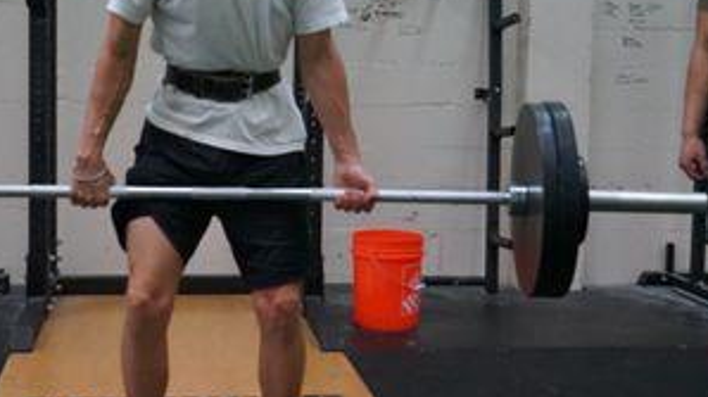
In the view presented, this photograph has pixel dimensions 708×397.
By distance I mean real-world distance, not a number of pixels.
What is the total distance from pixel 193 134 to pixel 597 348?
1.80 m

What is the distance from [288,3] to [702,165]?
113 cm

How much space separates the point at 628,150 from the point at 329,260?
122 centimetres

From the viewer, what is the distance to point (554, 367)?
118 inches

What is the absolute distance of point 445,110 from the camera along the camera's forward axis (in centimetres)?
389

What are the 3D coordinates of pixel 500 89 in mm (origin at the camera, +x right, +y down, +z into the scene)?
(525, -399, 3785)

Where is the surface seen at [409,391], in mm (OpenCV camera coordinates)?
(141, 498, 2733)

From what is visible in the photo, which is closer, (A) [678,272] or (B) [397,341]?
(B) [397,341]

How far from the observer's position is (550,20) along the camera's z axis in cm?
383

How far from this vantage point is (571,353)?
316 centimetres

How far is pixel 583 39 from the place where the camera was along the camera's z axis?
386 centimetres

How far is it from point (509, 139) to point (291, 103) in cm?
209

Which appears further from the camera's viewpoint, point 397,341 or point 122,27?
point 397,341

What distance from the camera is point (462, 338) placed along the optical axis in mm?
3250

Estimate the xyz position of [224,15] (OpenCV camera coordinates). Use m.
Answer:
(-0.23, -0.32, 1.77)

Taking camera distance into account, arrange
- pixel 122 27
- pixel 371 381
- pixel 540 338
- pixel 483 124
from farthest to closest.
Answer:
1. pixel 483 124
2. pixel 540 338
3. pixel 371 381
4. pixel 122 27

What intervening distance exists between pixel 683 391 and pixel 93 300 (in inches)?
75.8

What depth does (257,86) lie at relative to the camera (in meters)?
1.87

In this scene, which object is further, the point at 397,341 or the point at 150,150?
the point at 397,341

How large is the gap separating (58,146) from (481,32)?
1.62 metres

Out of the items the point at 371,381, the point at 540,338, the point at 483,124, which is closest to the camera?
the point at 371,381

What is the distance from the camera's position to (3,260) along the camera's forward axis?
12.1 feet

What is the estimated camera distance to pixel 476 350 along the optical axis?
10.3 feet
